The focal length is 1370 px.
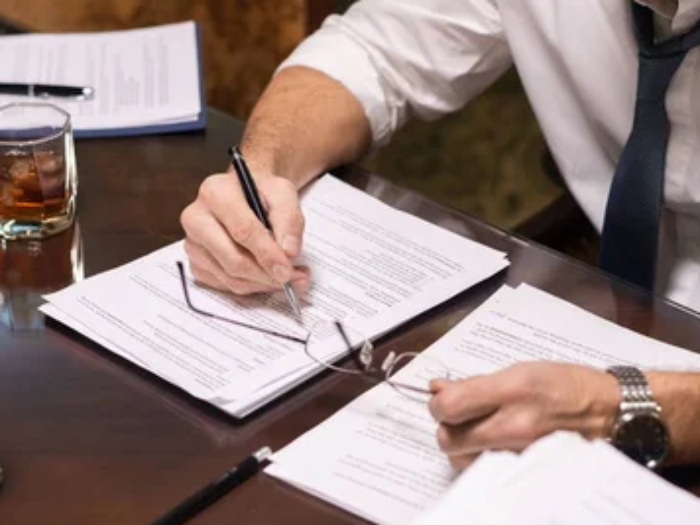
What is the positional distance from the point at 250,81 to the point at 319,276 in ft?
2.96

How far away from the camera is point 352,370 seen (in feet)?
3.63

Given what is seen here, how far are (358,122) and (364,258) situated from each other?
0.29m

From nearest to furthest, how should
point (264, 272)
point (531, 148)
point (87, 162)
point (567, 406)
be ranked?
1. point (567, 406)
2. point (264, 272)
3. point (87, 162)
4. point (531, 148)

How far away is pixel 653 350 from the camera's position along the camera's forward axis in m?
1.13

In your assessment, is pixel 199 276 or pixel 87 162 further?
pixel 87 162

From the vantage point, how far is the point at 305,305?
1187mm

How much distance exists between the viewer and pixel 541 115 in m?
1.65

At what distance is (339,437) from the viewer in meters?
1.03

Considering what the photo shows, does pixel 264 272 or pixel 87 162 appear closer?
pixel 264 272

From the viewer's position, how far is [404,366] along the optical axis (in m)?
1.11

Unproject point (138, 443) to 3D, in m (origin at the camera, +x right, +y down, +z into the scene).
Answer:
(-0.16, 0.14, 1.03)

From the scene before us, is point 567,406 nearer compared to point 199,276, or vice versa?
point 567,406

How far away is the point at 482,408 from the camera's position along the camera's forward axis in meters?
0.97

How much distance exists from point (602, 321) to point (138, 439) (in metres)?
0.41

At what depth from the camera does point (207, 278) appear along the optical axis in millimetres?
1210

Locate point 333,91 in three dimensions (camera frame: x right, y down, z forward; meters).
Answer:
(-0.02, -0.19, 1.53)

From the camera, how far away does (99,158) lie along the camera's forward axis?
1458 millimetres

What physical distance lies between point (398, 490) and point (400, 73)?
0.76 metres

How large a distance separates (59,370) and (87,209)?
0.29 m

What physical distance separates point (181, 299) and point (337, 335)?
0.49 feet

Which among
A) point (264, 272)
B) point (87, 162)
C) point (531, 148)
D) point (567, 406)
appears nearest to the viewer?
point (567, 406)

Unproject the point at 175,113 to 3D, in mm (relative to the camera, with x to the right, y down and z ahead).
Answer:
(-193, -166, 1517)
